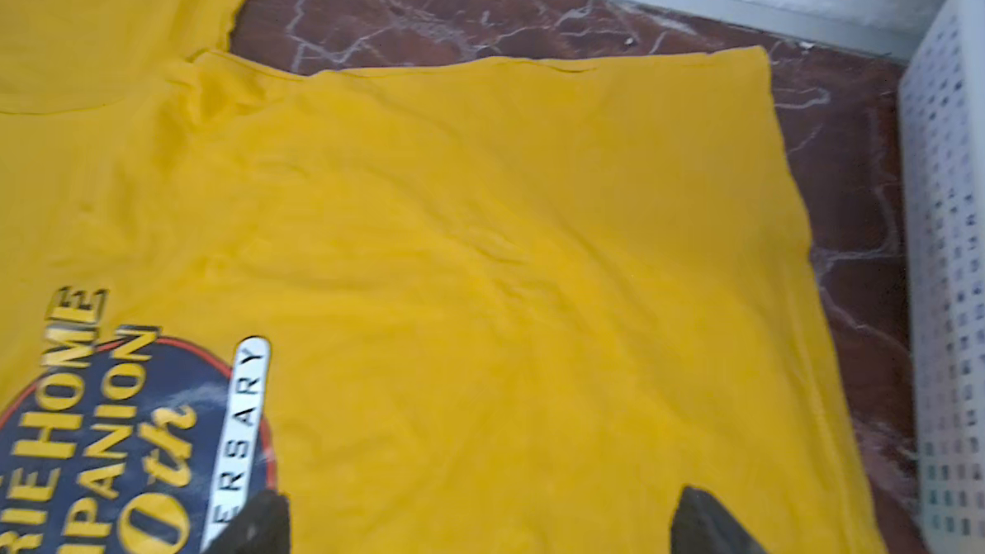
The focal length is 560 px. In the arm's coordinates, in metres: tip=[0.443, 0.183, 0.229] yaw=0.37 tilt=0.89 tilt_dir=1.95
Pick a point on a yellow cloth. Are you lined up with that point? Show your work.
Yellow cloth: at (509, 248)
Going straight down, the gripper lands at: (473, 480)
Gap right in the picture ≈ 0.021 m
Gap up in the picture ≈ 0.118 m
Picture right, in the arm's axes = (cos(yaw), sin(yaw)) = (cos(0.37), sin(0.37)) = (0.932, 0.362)
Picture up, in the arm's axes = (-sin(yaw), cos(yaw)) = (-0.362, 0.932)
Move = gap right · picture right + gap up · picture up = 0.021 · (0.932, 0.362) + 0.118 · (-0.362, 0.932) = (-0.023, 0.118) m
Goal = tip + move = (0.443, 0.183) + (-0.023, 0.118) = (0.420, 0.301) m
Distance to move = √((-0.023)² + 0.118²) = 0.120 m
Lined up (within 0.02 m)? 0.120 ≥ 0.02, so no
